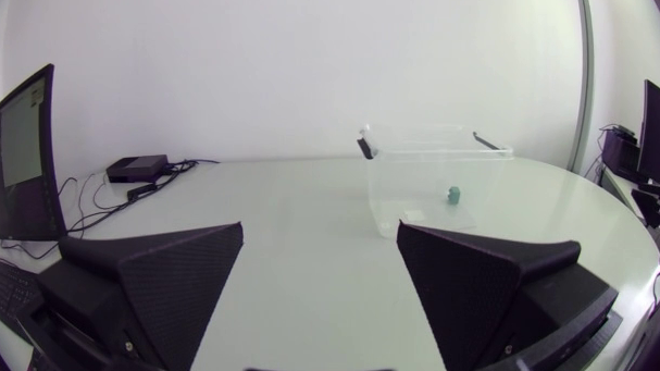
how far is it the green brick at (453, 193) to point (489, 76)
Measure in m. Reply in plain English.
A string stretched from the green brick at (453, 193) to point (489, 76) would measure 0.630 m.
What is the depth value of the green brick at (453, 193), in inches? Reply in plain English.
Looking through the camera, the green brick at (453, 193) is about 17.3 in away.
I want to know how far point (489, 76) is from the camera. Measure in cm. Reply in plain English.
Measured from the camera, point (489, 76) is 72.8 cm away.
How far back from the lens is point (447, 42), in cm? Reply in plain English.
The camera is separated from point (447, 42) by 66.8 cm.
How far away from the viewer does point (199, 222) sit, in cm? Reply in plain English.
From the viewpoint of this photo, point (199, 222) is 48.7 cm away.
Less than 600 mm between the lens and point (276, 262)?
yes
